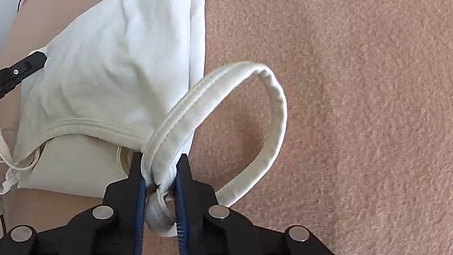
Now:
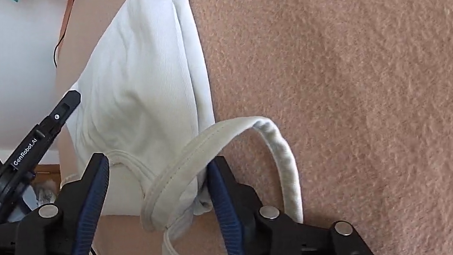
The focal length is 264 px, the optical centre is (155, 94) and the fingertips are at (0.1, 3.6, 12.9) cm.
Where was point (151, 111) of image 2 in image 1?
[155, 89]
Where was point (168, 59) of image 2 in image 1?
[183, 49]
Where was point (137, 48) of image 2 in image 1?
[145, 27]
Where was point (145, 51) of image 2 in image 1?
[158, 32]
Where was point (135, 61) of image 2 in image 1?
[141, 38]
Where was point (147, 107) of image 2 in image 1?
[152, 84]
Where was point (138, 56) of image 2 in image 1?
[146, 34]
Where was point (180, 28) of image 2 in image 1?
[190, 25]
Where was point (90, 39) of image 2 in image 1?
[75, 0]
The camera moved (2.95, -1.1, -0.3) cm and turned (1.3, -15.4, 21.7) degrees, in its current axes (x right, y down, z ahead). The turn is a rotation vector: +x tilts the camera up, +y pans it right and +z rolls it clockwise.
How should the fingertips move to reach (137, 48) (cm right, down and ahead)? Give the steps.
Match in image 1: (145, 27)
Lens distortion: small
Without the rotation = (145, 27) rotated by (-1.3, 15.4, -21.7) degrees = (192, 27)
Disparity in x = 192 - 137 = 55 px
Pixels from centre = 192 - 155 = 37 px
Depth = (focal length · move right - pixels from centre · move ahead) / disparity = (264 · 2.95 - 37 · (-0.3)) / 55 = (778.8 - (-11.1)) / 55 = 789.9 / 55 = 14.4 cm
Right of the camera = (x - centre x) · depth / focal length = (137 - 155) · 14.4 / 264 = -1.0 cm
Down from the camera = (y - centre y) · depth / focal length = (48 - 94) · 14.4 / 264 = -2.5 cm
Offset = (right, down, depth) - fingertips = (-1.0, -2.5, 14.4) - (0.1, 3.6, 12.9) = (-1.1, -6.1, 1.5) cm
If I closed now, would that point be between the fingertips? no
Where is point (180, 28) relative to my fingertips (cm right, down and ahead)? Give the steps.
Match in image 1: (190, 25)
Lens distortion: small
Without the rotation = (190, 25) rotated by (-1.3, 15.4, -21.7) degrees = (235, 5)
Disparity in x = 235 - 180 = 55 px
Pixels from centre = 235 - 155 = 80 px
Depth = (focal length · move right - pixels from centre · move ahead) / disparity = (264 · 2.95 - 80 · (-0.3)) / 55 = (778.8 - (-24)) / 55 = 802.8 / 55 = 14.6 cm
Right of the camera = (x - centre x) · depth / focal length = (180 - 155) · 14.6 / 264 = 1.4 cm
Down from the camera = (y - centre y) · depth / focal length = (28 - 94) · 14.6 / 264 = -3.6 cm
Offset = (right, down, depth) - fingertips = (1.4, -3.6, 14.6) - (0.1, 3.6, 12.9) = (1.3, -7.2, 1.7) cm
If I closed now, would that point be between the fingertips? no
